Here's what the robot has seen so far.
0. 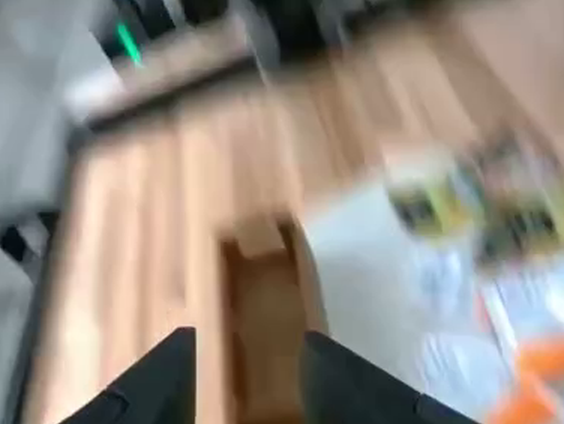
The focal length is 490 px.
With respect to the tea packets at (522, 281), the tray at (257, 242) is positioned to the left in the frame.
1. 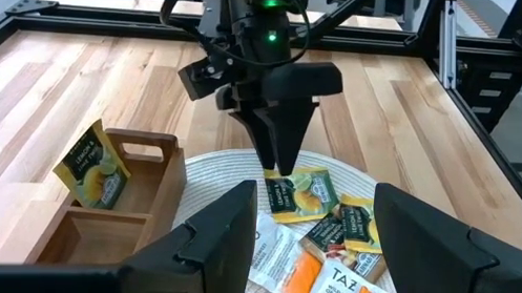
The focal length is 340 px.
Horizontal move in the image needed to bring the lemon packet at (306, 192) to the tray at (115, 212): left.
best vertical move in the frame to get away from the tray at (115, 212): up
